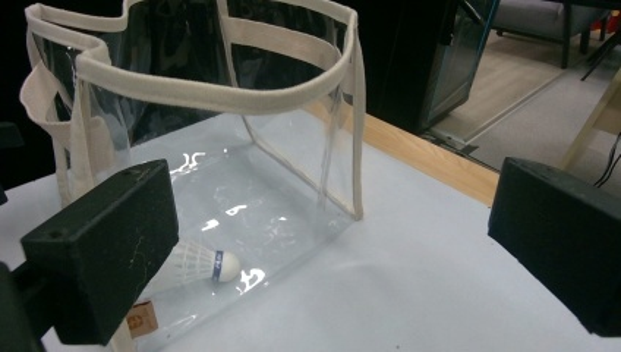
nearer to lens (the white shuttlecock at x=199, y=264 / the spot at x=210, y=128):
the white shuttlecock at x=199, y=264
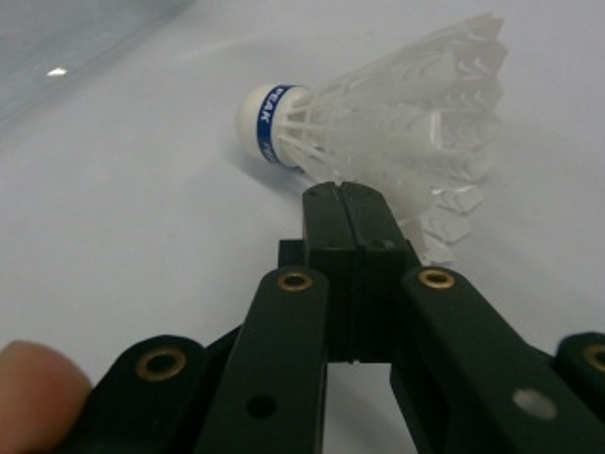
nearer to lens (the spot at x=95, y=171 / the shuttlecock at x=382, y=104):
the shuttlecock at x=382, y=104
